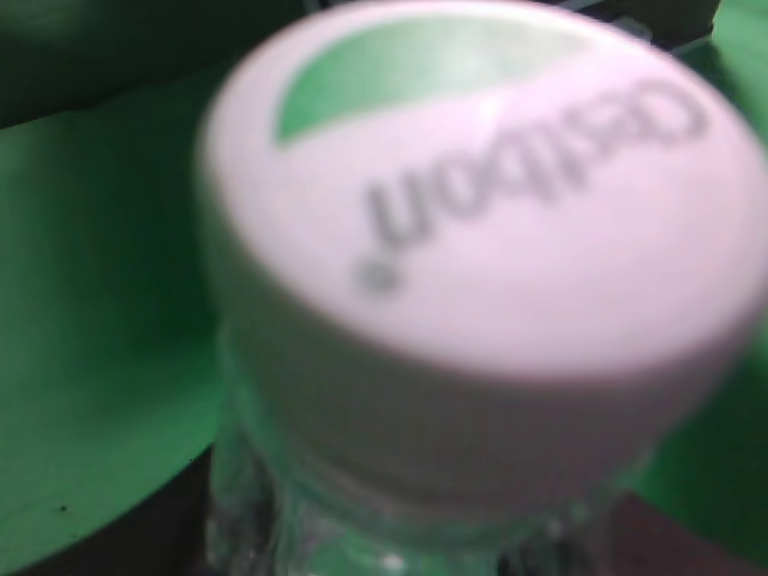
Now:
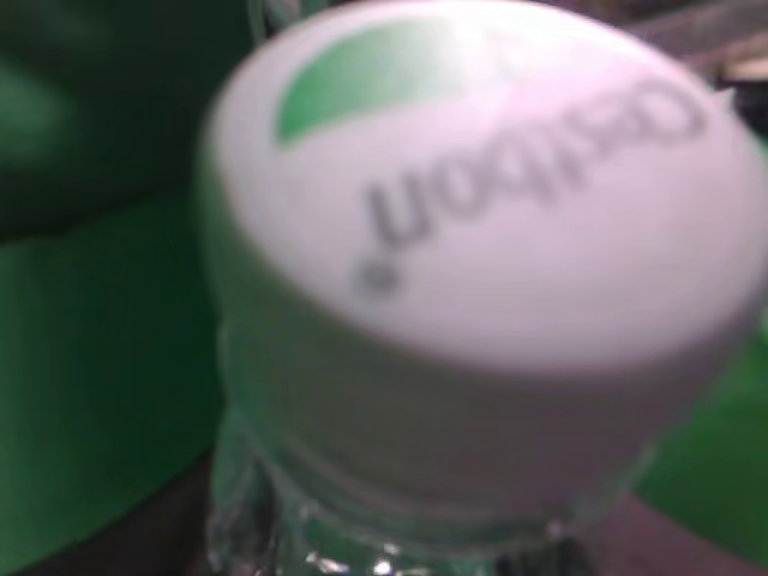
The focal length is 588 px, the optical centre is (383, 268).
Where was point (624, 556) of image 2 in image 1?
on the gripper
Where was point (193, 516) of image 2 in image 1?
on the gripper
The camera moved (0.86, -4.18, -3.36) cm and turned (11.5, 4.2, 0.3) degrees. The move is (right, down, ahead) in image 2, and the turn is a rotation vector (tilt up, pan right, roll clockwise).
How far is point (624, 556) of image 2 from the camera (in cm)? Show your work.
In image 1: it moves with the camera, so can't triangulate
Estimated depth ≈ 6.3 cm
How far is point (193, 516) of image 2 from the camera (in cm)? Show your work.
In image 1: it moves with the camera, so can't triangulate
Estimated depth ≈ 7.1 cm
